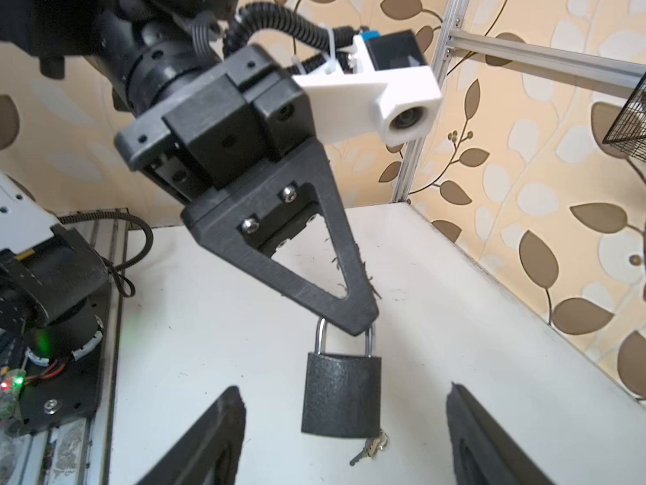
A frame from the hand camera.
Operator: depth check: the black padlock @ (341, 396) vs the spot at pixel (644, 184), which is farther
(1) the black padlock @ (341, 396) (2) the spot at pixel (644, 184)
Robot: 2
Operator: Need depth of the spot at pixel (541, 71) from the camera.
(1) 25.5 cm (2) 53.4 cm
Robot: 2
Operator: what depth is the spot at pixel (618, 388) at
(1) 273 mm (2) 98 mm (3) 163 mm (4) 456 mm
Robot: 4
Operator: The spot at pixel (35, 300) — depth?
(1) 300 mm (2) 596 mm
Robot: 1
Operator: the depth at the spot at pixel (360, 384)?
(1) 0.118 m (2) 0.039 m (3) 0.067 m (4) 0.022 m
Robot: 1
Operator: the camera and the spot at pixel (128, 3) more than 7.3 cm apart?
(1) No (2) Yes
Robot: 2
